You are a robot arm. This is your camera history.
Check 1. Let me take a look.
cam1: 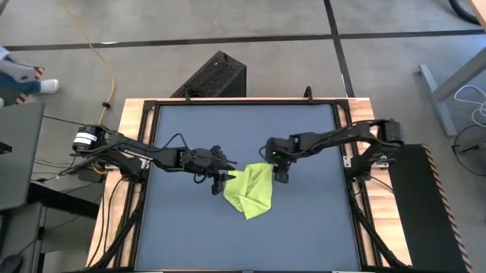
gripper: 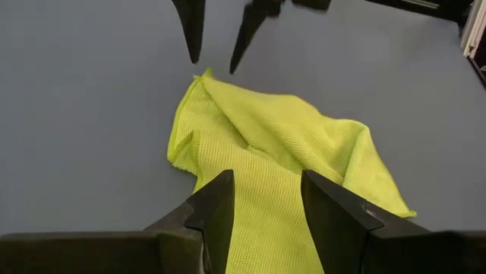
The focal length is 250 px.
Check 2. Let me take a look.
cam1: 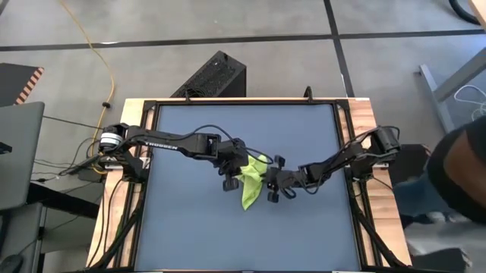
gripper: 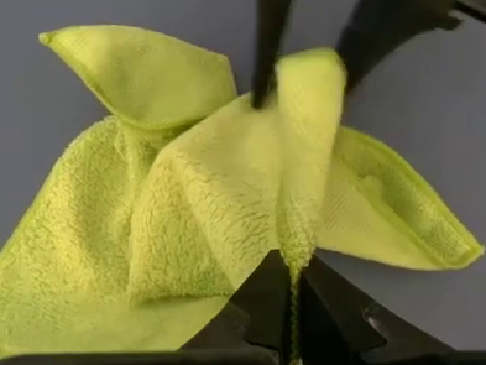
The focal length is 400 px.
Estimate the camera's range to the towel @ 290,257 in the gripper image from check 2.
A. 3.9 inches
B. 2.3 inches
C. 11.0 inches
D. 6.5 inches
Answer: A.
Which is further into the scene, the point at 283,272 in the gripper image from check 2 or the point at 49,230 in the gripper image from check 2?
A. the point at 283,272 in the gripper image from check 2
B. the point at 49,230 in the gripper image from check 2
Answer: B.
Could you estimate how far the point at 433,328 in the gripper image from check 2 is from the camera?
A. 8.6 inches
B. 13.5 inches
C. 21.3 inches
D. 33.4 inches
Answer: A.
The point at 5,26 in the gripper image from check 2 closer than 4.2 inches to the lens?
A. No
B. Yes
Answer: A.
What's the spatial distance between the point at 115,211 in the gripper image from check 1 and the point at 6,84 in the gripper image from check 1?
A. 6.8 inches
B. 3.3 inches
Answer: A.
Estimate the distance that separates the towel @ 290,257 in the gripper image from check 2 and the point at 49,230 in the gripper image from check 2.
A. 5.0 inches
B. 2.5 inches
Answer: A.
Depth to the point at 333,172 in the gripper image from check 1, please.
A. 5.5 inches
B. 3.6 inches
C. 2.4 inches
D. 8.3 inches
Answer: D.
